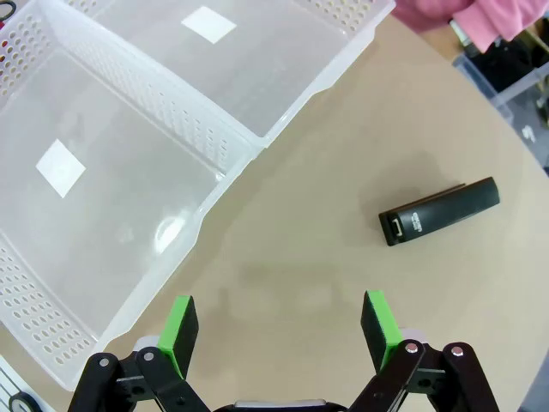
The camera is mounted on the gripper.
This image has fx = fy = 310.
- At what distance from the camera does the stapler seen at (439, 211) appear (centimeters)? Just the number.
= 24.5
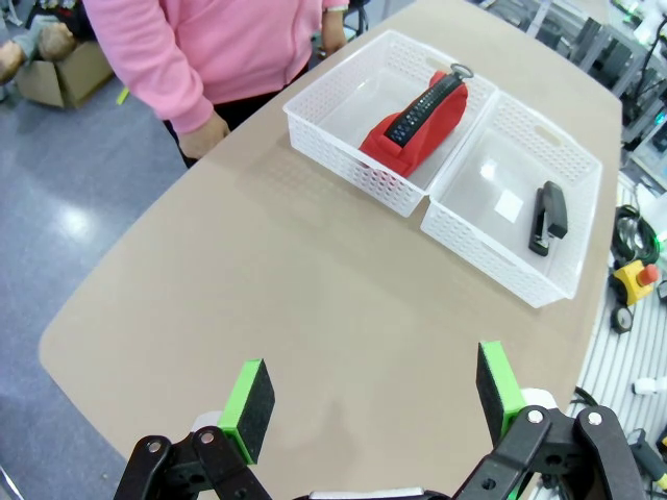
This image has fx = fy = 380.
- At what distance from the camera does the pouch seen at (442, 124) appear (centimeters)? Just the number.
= 51.0
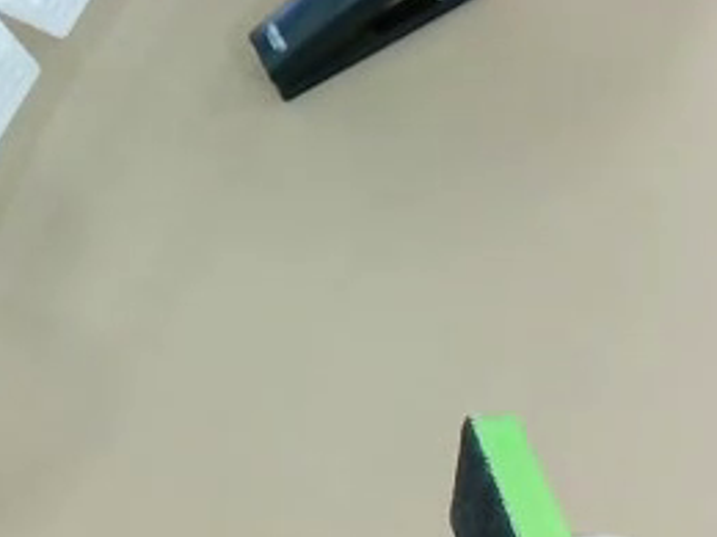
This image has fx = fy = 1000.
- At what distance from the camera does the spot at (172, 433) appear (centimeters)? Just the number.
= 49.2
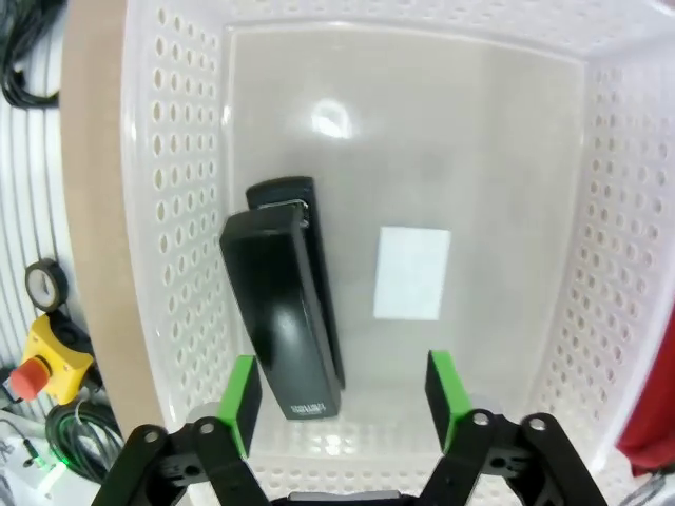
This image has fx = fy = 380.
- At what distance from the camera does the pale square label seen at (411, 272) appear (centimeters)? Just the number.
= 19.5
